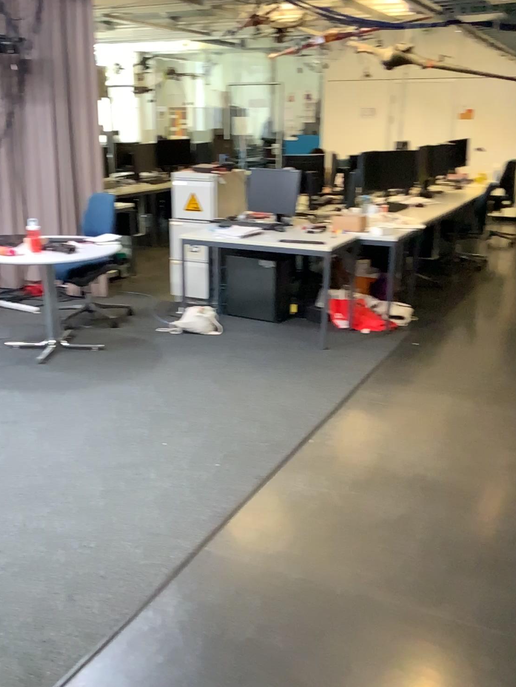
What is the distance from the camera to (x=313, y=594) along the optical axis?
253 centimetres

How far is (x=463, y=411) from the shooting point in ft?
13.5

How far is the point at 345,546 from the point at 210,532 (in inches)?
20.9

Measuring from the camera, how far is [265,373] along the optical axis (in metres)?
4.67

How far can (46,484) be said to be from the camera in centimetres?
324

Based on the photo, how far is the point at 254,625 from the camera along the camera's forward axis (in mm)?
2364

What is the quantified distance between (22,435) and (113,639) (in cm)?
170

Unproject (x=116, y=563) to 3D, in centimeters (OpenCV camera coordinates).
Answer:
(-52, 81, 267)

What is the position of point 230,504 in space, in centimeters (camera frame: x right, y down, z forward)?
(-12, 69, 310)

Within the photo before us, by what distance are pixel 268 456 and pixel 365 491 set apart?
531 mm

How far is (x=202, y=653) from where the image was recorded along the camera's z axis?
7.30 ft

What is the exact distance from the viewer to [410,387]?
446cm

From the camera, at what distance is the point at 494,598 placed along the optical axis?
2.52 metres

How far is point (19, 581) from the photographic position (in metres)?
2.55

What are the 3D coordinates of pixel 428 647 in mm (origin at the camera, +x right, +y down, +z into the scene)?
(531, 946, 2281)
